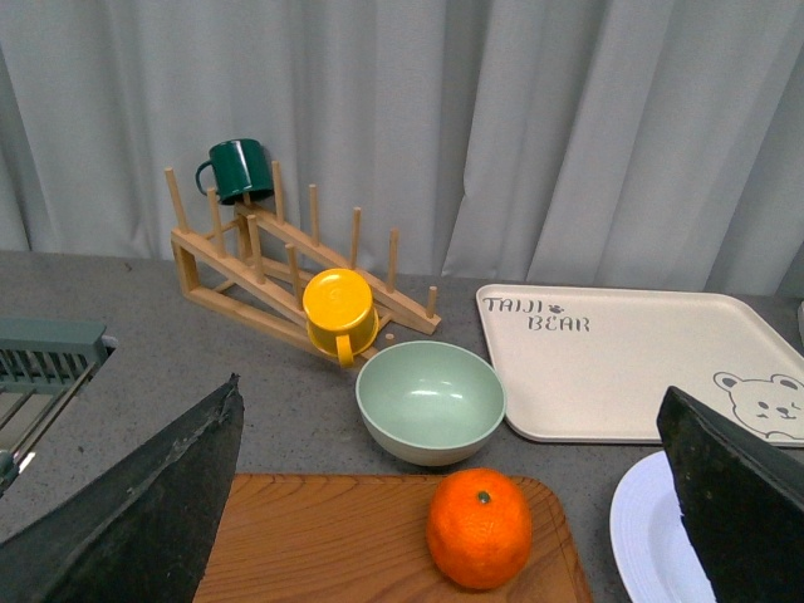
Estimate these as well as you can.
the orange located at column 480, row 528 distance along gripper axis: 13.1 cm.
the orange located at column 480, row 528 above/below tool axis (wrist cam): Down 21.9 cm.
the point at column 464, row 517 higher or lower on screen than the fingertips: Lower.
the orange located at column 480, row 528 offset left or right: Right 4.1 cm.
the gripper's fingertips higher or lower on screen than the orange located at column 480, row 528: Higher.
